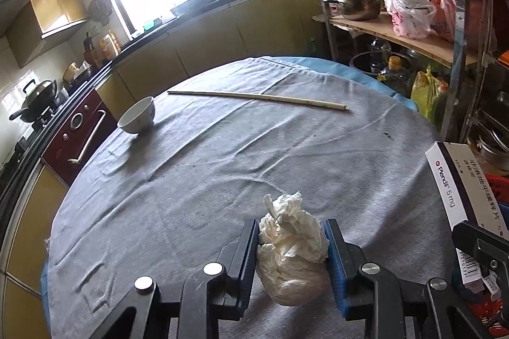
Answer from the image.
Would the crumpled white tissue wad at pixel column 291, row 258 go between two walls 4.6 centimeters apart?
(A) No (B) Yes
B
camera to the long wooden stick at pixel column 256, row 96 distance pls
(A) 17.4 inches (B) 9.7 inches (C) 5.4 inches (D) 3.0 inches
A
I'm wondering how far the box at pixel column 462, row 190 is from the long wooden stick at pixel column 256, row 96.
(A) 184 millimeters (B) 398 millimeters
B
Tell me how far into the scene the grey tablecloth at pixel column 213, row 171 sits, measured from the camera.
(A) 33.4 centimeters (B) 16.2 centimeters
A
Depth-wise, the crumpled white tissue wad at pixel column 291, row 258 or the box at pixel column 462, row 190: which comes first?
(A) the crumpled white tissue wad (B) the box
A
